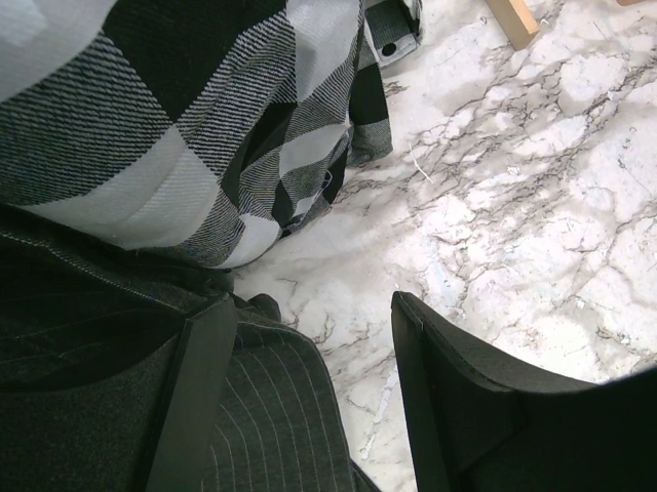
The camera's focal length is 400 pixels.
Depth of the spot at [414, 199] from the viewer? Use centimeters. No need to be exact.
33 centimeters.
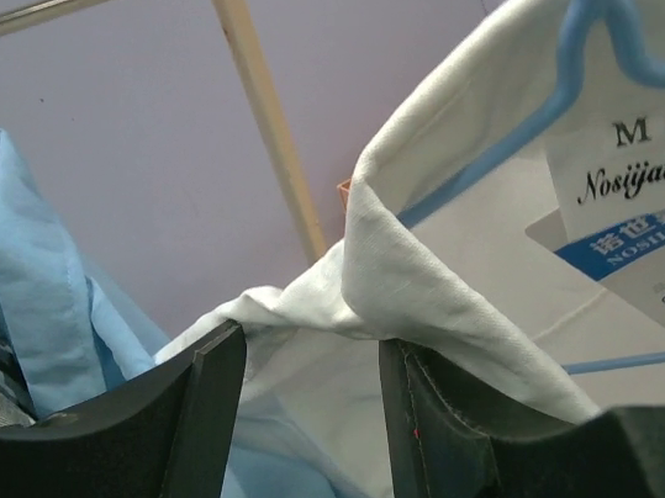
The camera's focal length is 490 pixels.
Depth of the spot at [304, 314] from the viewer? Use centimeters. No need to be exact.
12 centimeters.
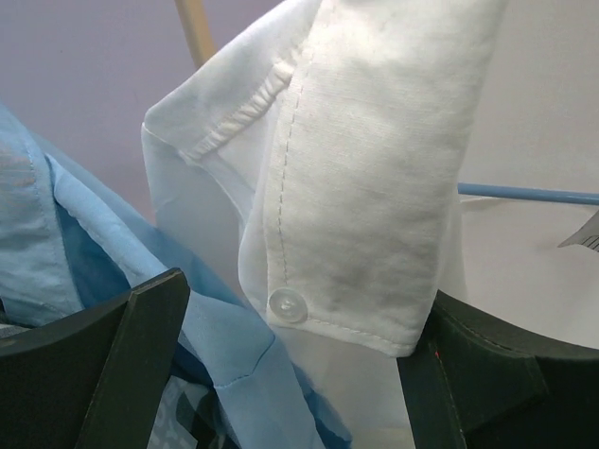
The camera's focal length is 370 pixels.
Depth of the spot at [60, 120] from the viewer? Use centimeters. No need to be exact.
50 centimeters.
